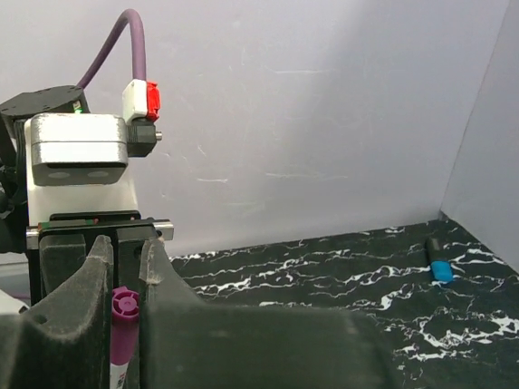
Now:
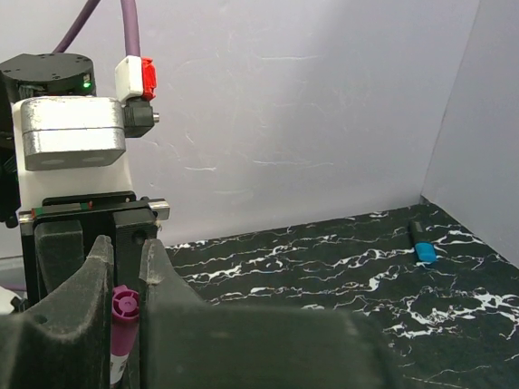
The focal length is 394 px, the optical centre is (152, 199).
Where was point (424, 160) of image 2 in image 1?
[443, 176]
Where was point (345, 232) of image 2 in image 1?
[359, 247]
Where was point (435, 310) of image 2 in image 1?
[449, 332]
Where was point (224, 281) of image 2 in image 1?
[232, 294]
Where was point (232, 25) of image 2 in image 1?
[245, 39]
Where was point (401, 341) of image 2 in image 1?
[412, 363]
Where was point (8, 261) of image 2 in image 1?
[15, 267]
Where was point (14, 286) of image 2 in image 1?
[21, 295]
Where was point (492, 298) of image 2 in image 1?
[511, 322]
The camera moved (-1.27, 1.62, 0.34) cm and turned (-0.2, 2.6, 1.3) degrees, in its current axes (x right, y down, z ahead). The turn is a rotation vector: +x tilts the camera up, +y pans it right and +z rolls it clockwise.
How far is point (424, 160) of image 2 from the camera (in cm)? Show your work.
Same point in image 1: (443, 176)
Lens distortion: small
With the camera's turn undone = (443, 176) rotated by (0.2, -2.6, -1.3) degrees = (416, 169)
Disparity in y = 169 − 160 = 9 px, too small to triangulate
Estimated depth ≈ 78.7 cm
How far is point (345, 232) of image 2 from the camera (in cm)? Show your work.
Same point in image 1: (359, 247)
Lens distortion: small
With the camera's turn undone = (359, 247) rotated by (0.2, -2.6, -1.3) degrees = (338, 240)
Disparity in y = 240 − 232 = 8 px, too small to triangulate
Estimated depth ≈ 74.9 cm
